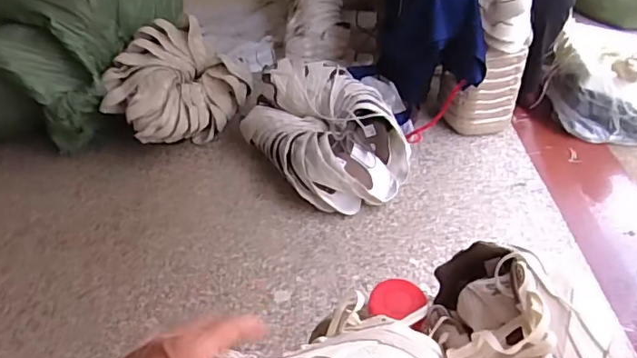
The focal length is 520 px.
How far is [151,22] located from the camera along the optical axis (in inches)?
56.79

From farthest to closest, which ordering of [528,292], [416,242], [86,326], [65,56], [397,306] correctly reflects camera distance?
[65,56] > [416,242] > [86,326] > [397,306] > [528,292]

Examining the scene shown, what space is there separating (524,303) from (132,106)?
43.47 inches

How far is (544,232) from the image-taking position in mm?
1131

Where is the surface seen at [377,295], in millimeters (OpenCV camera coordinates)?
(57, 114, 506)

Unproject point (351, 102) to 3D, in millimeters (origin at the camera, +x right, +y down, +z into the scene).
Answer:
(79, -181, 1228)

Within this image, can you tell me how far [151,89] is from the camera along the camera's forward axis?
4.287ft

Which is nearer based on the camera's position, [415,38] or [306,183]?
[306,183]

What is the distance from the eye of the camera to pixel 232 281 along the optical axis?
1.061 metres

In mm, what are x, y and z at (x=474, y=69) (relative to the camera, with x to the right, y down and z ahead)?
(378, -265, 1254)

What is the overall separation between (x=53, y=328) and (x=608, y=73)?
139.8cm

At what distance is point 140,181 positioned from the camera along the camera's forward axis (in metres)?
1.320

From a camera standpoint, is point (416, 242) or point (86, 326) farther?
point (416, 242)

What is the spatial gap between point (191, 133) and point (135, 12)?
14.44 inches

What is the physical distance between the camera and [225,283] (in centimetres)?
105.3

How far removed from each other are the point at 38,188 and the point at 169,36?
51.1 cm

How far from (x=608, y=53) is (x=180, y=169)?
1.166 metres

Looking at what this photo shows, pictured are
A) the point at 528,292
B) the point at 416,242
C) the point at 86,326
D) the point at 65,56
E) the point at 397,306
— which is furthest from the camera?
the point at 65,56

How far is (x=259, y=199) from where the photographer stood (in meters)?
1.251

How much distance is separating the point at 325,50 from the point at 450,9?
0.548 m

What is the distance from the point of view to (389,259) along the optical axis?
3.529 ft

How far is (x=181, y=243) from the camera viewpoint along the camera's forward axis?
113.5 centimetres
